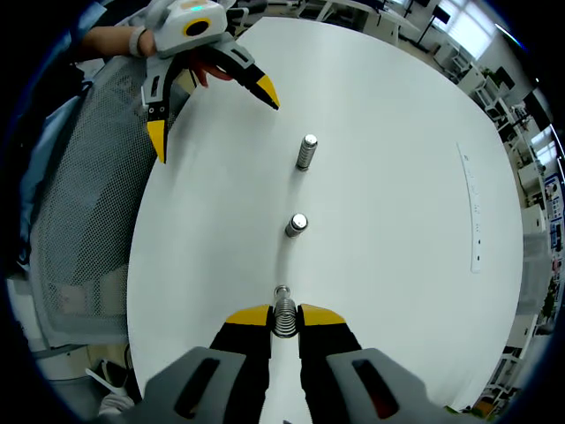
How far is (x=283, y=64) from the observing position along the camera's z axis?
0.916 feet

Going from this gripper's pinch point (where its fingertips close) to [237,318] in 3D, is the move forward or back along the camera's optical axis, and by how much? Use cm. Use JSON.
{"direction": "back", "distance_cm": 4.0}

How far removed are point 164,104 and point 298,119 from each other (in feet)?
0.607

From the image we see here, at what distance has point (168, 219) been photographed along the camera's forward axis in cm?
20.8

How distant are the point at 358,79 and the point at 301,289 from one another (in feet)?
1.302

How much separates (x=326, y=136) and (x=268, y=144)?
0.272ft

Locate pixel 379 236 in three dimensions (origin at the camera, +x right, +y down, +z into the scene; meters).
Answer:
(0.120, 0.023, 0.219)

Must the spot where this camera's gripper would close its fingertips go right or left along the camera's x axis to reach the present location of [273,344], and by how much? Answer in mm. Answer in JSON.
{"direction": "left", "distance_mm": 20}

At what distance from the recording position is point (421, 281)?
0.688 feet

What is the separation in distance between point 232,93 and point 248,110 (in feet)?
0.193

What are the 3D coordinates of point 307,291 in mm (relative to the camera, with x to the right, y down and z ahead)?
(24, 84, 201)

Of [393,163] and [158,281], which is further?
[393,163]

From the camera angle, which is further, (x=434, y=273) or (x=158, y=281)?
(x=434, y=273)

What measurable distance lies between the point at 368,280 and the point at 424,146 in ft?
0.880

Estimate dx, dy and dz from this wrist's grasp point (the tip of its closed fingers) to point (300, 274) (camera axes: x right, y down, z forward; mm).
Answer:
(12, 1, 80)

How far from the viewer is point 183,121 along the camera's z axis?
23.9 cm

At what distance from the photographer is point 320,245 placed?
0.699 feet

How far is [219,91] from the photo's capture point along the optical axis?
255 mm

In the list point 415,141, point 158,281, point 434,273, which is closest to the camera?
point 158,281

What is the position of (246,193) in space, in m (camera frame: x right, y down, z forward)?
(-0.048, -0.030, 0.221)

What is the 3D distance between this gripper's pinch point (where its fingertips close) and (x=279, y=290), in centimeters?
7.4

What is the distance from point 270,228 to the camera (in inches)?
8.41

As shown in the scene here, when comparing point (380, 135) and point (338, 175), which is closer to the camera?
point (338, 175)

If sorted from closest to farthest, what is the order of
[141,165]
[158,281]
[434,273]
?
[158,281], [434,273], [141,165]

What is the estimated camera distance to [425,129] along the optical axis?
0.888 ft

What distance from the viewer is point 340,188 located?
0.751 ft

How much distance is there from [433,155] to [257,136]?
321 mm
